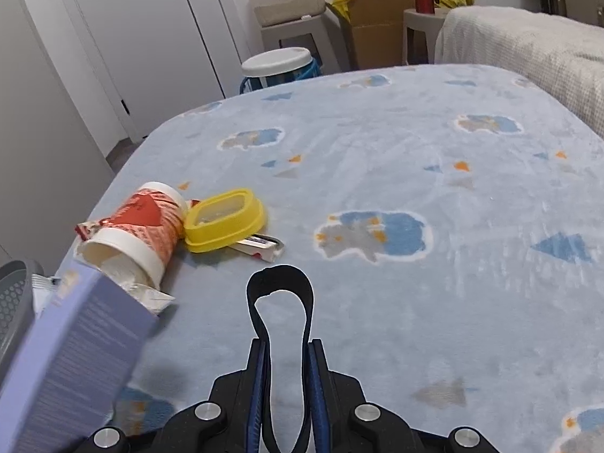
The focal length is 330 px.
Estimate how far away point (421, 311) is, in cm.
18.8
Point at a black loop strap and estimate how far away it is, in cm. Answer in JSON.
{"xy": [267, 281], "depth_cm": 13.1}
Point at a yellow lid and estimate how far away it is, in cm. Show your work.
Pixel: (223, 220)
Edge pixels: (185, 232), (263, 207)
Size in the image = √((263 - 185)² + (232 - 207)²) = 82 px
Physical size ≈ 6.7 cm
Distance = focal length × physical size / size in the image = 330 × 6.7 / 82 = 27.0 cm
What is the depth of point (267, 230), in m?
0.273
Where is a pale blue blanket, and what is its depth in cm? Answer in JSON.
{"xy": [502, 281], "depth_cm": 18.3}
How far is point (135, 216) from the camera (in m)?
0.228
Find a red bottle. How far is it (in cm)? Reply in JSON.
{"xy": [425, 5], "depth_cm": 83.6}
